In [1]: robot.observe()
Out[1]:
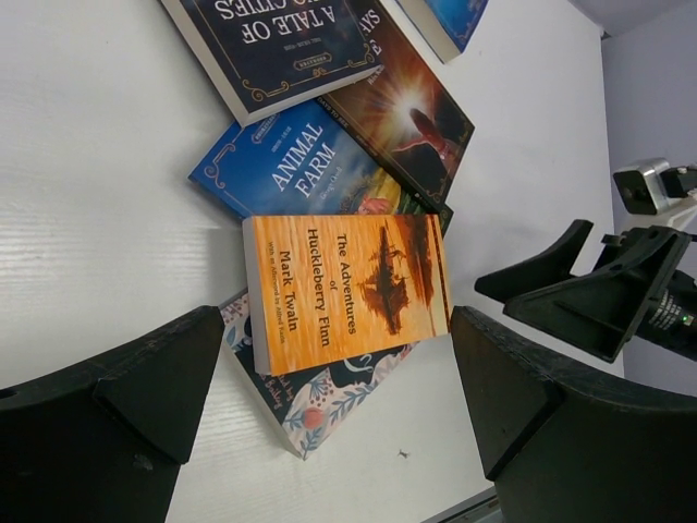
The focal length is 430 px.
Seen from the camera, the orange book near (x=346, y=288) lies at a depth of 31.4 cm.
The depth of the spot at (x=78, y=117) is 26.0 cm.
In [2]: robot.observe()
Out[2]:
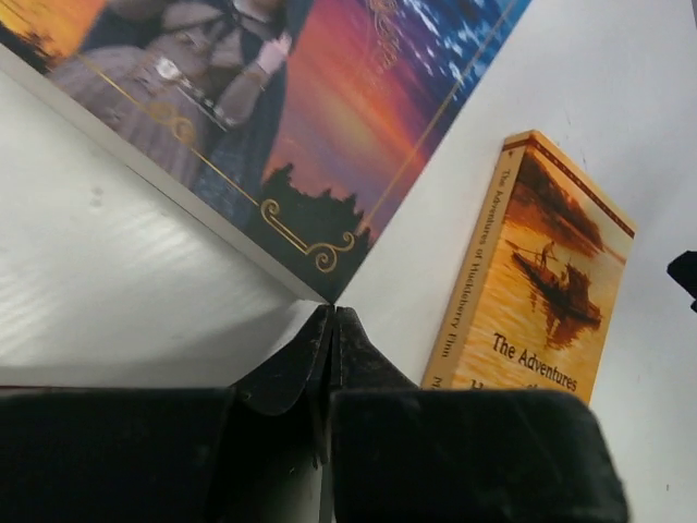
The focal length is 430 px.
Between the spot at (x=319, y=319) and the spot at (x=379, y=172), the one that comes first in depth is the spot at (x=319, y=319).
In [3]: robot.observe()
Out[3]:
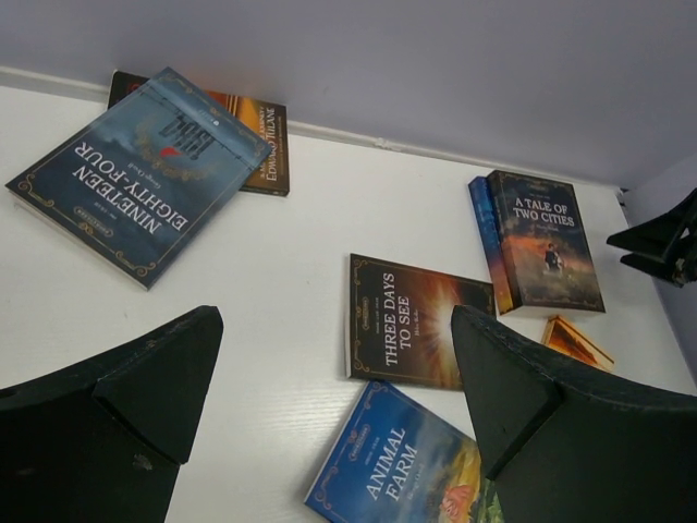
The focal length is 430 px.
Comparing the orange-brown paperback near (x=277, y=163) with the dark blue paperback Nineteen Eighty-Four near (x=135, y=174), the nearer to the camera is the dark blue paperback Nineteen Eighty-Four.
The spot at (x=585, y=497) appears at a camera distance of 7.0 cm.
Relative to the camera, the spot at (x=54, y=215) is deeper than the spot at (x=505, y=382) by 27.2 cm.
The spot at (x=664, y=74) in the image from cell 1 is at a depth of 73.9 cm.
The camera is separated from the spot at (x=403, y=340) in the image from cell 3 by 48.0 cm.
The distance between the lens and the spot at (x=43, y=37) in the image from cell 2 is 9.9 cm.
